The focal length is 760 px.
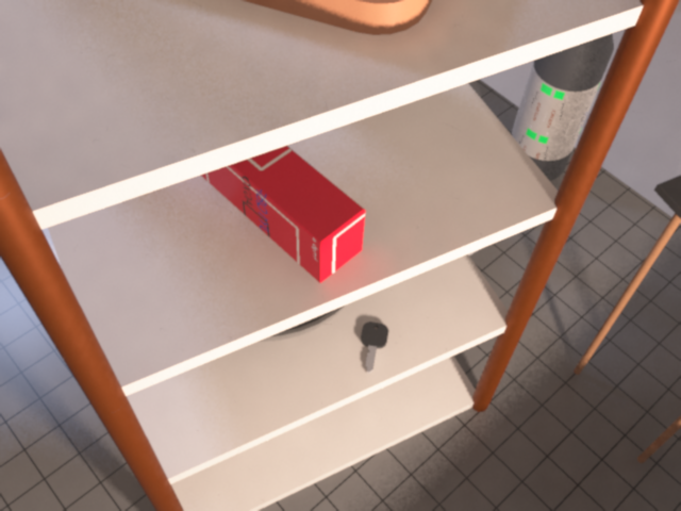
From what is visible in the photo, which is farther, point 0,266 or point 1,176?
point 0,266

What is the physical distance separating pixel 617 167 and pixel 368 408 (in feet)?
4.623

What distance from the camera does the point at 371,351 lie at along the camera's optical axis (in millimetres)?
603

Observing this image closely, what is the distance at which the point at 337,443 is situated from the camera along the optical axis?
2.382 feet

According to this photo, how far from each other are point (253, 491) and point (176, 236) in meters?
0.323

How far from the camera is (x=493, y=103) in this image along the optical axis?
100.7 centimetres

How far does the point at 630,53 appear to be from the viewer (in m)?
0.383

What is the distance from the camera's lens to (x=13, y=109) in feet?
1.028

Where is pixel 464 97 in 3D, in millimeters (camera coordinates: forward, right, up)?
(548, 90, 114)

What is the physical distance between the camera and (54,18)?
0.346 metres

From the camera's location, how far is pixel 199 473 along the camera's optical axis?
0.706 m

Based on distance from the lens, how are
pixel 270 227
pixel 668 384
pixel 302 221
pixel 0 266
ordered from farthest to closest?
pixel 0 266
pixel 668 384
pixel 270 227
pixel 302 221

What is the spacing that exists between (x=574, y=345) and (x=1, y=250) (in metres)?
0.651

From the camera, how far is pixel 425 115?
21.14 inches

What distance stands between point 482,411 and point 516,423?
3.5 centimetres

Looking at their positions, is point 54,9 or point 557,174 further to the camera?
point 557,174

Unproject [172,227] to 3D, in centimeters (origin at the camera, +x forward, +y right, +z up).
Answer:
(47.6, -10.5, 1.8)
